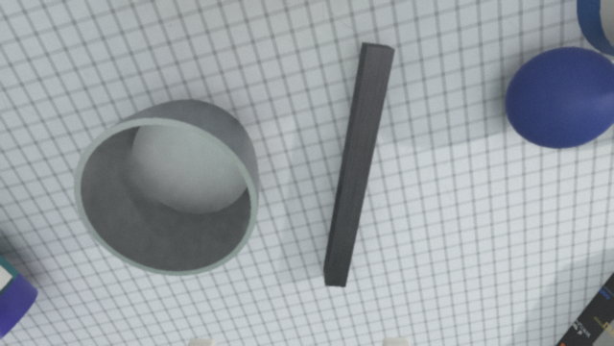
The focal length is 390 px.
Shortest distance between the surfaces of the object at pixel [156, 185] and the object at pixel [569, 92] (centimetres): 11.3 cm
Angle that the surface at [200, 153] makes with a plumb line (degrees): 90°
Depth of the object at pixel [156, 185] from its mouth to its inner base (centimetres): 4.2 cm
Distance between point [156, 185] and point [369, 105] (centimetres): 11.4 cm
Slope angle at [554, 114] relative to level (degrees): 36°
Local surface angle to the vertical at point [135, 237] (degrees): 3°
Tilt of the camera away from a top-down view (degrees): 25°
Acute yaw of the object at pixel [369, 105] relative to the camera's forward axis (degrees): 10°
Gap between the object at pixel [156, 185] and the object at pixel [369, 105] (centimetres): 4.1 cm
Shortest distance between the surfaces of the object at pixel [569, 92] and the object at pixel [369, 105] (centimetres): 5.2 cm
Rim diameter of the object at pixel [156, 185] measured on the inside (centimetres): 6.7 cm
